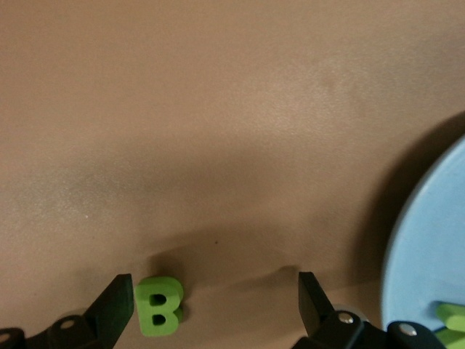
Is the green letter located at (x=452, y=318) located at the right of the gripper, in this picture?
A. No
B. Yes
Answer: B
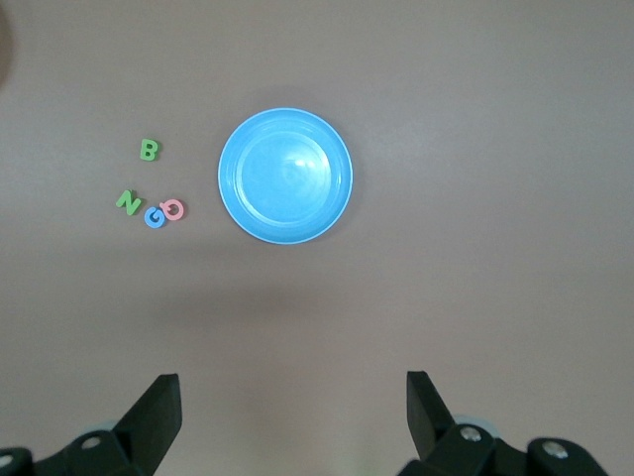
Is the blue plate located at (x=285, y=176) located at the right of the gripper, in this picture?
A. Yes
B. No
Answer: B
